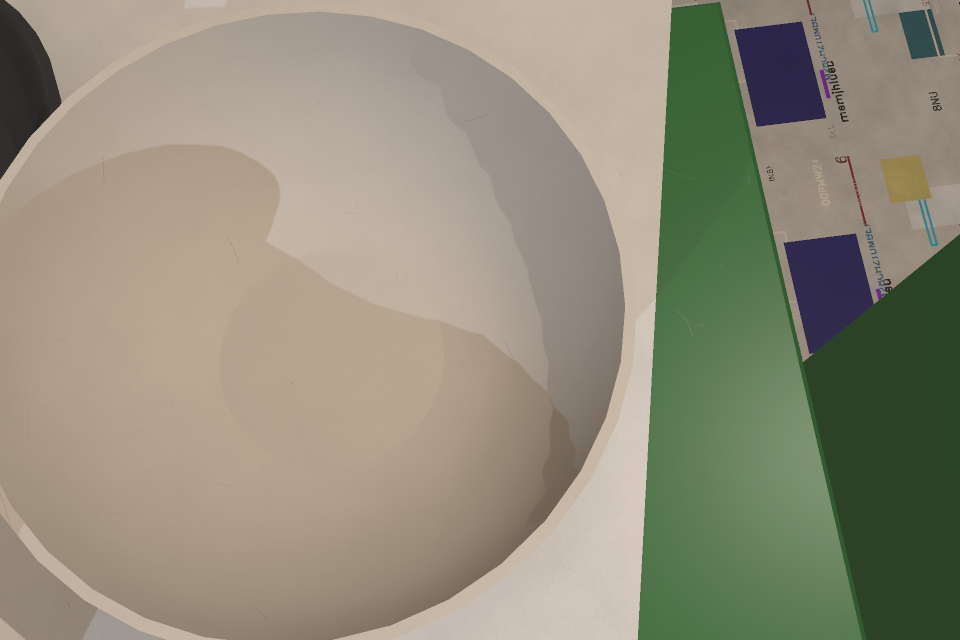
What's the distance to the surface at 675,324 from the camera position?
31.7 centimeters
The surface at 457,274 nearer to the lens than the surface at 878,517?
Yes
Estimate depth: the surface at 745,532.
29.8 centimeters
Measure how far the surface at 577,245 and the surface at 878,517 are from each other.
71.0 centimeters
How far off is the surface at 577,245 from whoever took this picture?
27.9 centimeters
Let me know whether the surface at 79,26 is farther from the camera than 58 centimeters.
No
